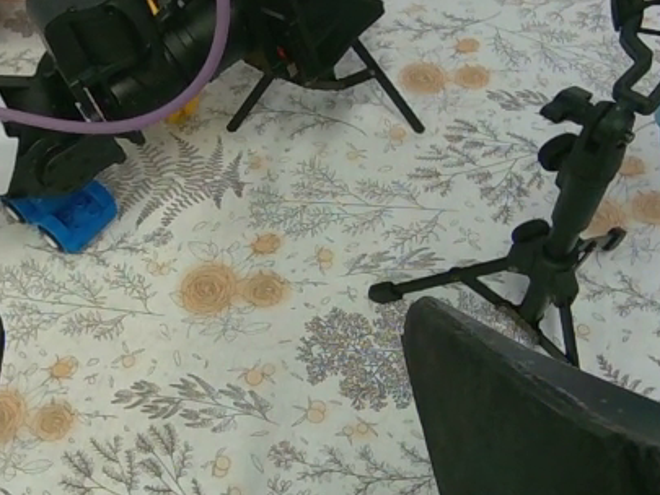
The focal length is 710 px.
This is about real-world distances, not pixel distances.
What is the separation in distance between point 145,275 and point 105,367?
7.7cm

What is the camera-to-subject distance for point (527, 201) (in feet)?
1.800

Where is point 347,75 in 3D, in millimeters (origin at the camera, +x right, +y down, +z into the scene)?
(12, -139, 579)

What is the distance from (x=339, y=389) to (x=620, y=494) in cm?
39.6

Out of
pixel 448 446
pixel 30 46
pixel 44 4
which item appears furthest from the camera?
pixel 30 46

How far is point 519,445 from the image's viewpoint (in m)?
0.101

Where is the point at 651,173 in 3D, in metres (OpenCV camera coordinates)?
(0.230, -0.055, 0.559)

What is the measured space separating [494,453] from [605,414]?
0.077 ft

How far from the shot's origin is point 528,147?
0.576m

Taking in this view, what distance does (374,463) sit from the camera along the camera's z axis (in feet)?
1.451

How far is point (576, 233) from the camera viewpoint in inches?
15.22

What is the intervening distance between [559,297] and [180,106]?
0.836 feet

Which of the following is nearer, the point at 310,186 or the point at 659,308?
the point at 659,308

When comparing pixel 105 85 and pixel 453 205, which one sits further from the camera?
pixel 453 205

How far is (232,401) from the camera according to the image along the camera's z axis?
0.464 metres

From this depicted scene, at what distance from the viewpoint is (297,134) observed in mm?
591

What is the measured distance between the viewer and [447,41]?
64.6cm

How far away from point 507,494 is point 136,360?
409mm

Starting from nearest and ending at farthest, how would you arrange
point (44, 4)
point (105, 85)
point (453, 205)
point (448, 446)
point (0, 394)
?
point (448, 446), point (44, 4), point (105, 85), point (0, 394), point (453, 205)

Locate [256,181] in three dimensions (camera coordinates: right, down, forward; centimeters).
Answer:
(-6.0, -5.3, 56.4)

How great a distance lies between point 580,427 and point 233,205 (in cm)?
48.0

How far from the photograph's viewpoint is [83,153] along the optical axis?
0.446 m

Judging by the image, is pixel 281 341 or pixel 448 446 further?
pixel 281 341
